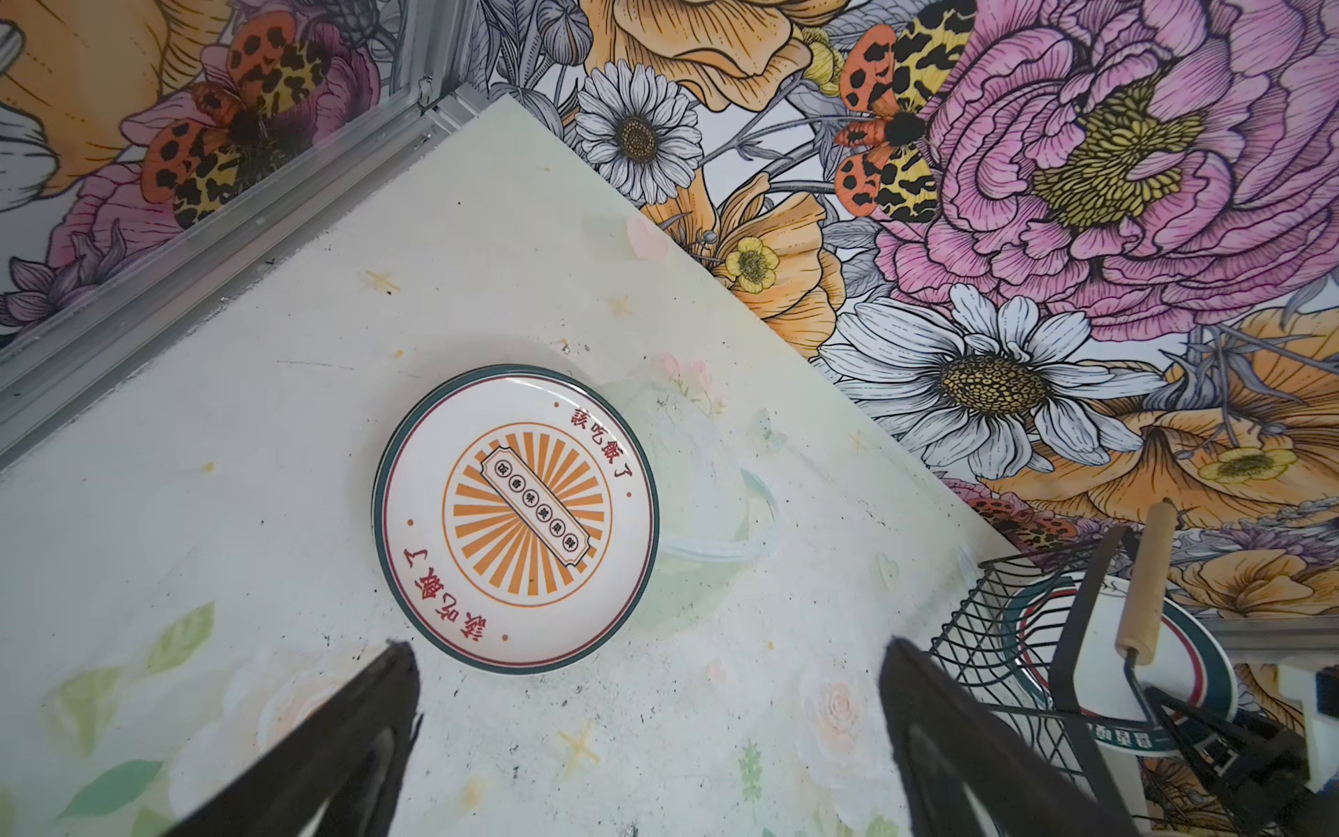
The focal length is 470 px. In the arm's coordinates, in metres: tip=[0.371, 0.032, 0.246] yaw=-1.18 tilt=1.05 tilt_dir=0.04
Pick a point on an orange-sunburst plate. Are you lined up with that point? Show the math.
Orange-sunburst plate: pixel (515, 518)
Where the gripper would land if lowered straight down: (441, 674)
Gap right in the image ≈ 0.024 m
Gap up in the image ≈ 0.083 m
Image right, in the arm's axes = (cos(yaw), sin(yaw)) = (cos(-1.18), sin(-1.18)) = (0.381, -0.925)
Image up, in the arm's axes = (-sin(yaw), cos(yaw)) = (0.925, 0.381)
Move = gap right × image right + gap up × image up = 0.024 × (0.381, -0.925) + 0.083 × (0.925, 0.381) = (0.086, 0.009) m
Target = tip + move = (0.371, 0.032) + (0.086, 0.009) = (0.457, 0.041) m
Distance to move = √(0.086² + 0.009²) = 0.086 m
Lined up (within 0.02 m)? 0.086 ≥ 0.02, so no
